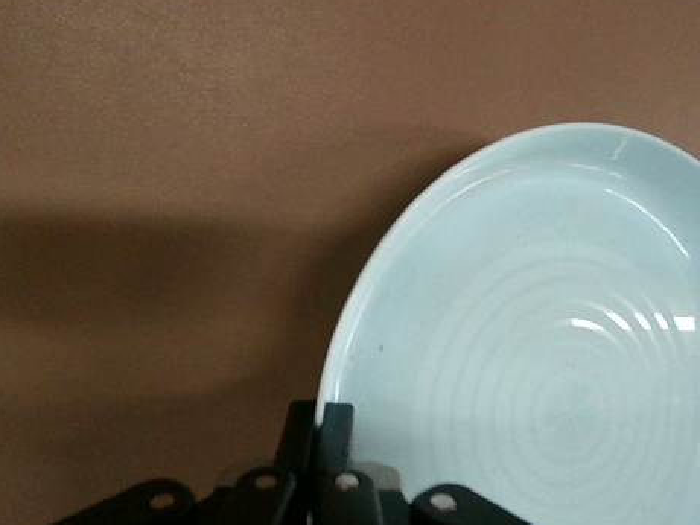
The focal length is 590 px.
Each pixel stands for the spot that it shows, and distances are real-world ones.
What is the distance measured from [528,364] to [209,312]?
0.331ft

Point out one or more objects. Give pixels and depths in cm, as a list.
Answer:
- plate (603, 361): 19.3 cm

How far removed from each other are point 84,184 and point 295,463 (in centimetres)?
9.8

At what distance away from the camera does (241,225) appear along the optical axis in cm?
18.3

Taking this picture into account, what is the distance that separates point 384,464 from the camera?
0.564ft

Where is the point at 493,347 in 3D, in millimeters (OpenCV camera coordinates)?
(44, 26, 181)

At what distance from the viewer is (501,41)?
19.9 centimetres

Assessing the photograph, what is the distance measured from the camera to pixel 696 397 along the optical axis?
0.205m

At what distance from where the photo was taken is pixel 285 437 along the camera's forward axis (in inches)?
5.58

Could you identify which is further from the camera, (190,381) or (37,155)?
(190,381)

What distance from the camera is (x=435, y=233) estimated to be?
6.76 inches

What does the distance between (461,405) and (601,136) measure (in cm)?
9.1

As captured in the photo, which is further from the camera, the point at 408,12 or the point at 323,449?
the point at 408,12

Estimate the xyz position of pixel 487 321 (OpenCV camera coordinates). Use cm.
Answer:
(4.2, 1.8, 18.0)

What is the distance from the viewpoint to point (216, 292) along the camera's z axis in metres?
0.184

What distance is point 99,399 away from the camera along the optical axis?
17.9 centimetres

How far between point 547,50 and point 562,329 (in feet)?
0.325
